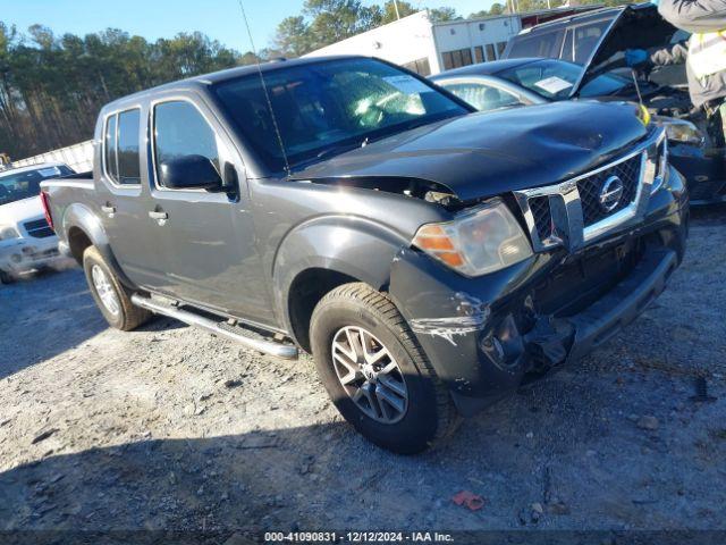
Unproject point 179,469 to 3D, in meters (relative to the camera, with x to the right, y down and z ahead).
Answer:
(-0.99, 1.06, 3.31)

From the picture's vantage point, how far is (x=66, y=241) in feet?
19.2

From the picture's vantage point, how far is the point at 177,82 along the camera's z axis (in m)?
3.94

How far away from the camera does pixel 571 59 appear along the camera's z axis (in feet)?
26.1

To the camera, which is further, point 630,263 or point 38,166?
point 38,166

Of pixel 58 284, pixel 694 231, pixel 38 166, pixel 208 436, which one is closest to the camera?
pixel 208 436

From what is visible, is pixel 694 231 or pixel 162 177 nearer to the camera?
pixel 162 177

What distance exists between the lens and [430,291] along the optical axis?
94.0 inches

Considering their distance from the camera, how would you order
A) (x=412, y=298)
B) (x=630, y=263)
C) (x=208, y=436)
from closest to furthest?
(x=412, y=298) → (x=630, y=263) → (x=208, y=436)

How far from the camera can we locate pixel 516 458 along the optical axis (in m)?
2.83

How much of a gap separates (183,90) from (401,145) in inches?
59.7

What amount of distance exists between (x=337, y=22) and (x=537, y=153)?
71.3m

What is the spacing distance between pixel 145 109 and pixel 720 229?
4.61m

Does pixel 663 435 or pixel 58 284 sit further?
pixel 58 284

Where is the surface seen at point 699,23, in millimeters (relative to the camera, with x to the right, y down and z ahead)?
(2672, -1978, 4887)

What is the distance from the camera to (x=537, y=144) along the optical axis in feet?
8.57

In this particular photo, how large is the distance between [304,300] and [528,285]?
123cm

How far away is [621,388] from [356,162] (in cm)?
178

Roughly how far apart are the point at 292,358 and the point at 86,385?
2.26 m

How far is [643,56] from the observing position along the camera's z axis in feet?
17.3

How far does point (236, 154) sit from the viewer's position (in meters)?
3.27

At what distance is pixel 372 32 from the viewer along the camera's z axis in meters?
26.9

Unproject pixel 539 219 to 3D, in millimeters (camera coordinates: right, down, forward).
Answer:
(714, -214, 2490)
